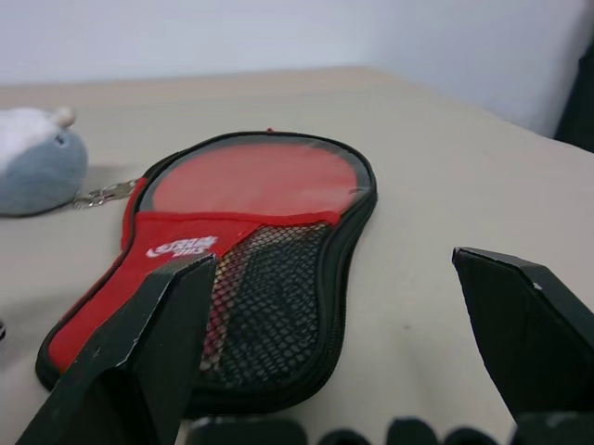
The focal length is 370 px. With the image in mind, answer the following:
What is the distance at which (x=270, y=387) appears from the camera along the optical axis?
0.123 meters

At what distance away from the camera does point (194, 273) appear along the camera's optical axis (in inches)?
3.36

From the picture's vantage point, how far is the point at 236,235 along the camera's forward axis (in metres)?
0.198

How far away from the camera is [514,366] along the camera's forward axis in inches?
2.95

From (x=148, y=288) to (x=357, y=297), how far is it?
12.9 centimetres

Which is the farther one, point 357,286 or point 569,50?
point 569,50

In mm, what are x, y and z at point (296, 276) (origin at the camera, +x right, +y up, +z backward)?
(3, -26, -170)

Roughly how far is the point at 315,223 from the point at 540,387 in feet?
0.485

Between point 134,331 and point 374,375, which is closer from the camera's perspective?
point 134,331

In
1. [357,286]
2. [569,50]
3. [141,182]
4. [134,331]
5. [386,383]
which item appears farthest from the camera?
[569,50]

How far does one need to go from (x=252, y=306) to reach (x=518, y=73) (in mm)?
932

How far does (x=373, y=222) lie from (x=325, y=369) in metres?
0.126

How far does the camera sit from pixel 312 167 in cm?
28.4

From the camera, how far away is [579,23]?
2.630 feet

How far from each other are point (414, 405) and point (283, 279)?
0.074 metres

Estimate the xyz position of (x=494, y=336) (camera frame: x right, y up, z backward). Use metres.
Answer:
(0.047, -0.027, -0.083)

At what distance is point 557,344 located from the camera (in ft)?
0.208

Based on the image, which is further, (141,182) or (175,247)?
(141,182)

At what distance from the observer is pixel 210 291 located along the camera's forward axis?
97 mm

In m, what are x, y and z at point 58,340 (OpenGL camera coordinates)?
(-0.089, -0.046, -0.139)

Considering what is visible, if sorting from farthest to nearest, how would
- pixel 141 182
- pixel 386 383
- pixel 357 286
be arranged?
pixel 141 182, pixel 357 286, pixel 386 383

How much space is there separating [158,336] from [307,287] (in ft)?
0.339

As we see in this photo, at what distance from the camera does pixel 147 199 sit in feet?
0.781
